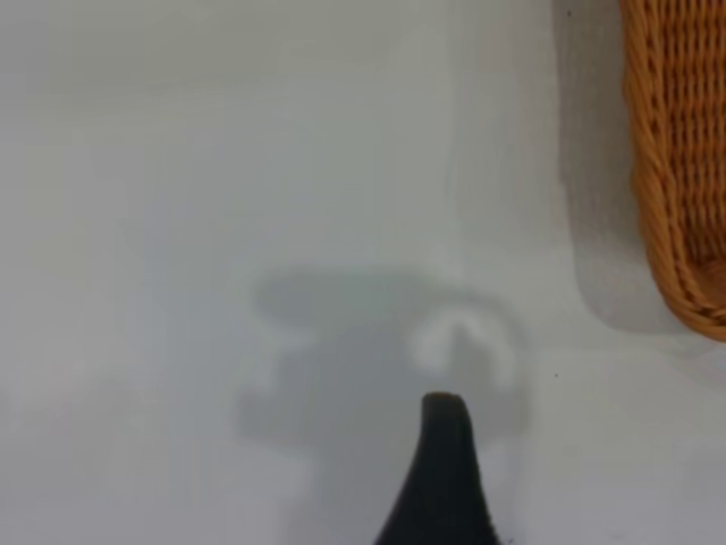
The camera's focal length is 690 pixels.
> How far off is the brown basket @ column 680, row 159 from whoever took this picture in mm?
Close to 385 mm.
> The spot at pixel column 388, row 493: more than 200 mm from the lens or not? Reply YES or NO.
YES.
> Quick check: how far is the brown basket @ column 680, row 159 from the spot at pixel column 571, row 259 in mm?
roughly 79 mm
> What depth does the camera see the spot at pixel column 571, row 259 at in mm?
I'd say 399 mm.
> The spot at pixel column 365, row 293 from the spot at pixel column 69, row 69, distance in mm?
That's roughly 216 mm.
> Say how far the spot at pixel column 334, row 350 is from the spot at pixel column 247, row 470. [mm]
~84 mm
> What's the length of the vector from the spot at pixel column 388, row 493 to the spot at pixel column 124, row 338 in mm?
I get 175 mm.
